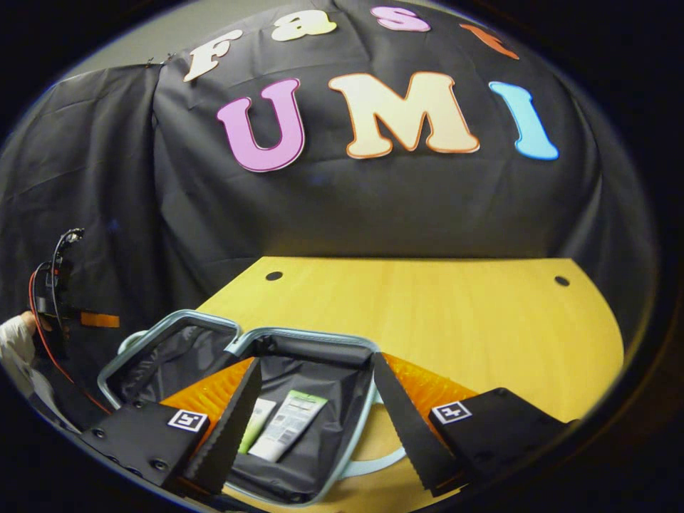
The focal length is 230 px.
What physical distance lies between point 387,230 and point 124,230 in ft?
3.277

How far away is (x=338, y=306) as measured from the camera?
0.534 metres

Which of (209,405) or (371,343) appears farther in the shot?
(371,343)

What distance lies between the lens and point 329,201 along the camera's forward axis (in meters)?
0.662

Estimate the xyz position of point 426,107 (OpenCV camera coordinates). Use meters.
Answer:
(0.251, -0.465, 0.468)

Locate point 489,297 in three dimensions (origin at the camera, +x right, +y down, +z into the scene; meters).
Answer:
(0.374, 0.111, 0.478)

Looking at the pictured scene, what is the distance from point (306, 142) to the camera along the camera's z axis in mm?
581

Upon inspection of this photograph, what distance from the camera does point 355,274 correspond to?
670 millimetres

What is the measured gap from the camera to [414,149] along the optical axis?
0.533 meters

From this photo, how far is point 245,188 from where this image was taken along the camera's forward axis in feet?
2.263

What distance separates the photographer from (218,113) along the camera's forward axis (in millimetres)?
563

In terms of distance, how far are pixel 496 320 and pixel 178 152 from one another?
1208 mm

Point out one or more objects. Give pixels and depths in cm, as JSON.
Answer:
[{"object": "bare wooden bench", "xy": [427, 313], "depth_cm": 46.9}]

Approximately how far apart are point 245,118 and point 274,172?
0.247 m

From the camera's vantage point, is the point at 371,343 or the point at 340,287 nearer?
the point at 371,343

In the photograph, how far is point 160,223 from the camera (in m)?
0.763

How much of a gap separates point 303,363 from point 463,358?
293mm

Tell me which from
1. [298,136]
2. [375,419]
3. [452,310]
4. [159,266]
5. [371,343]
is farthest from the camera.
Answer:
[159,266]
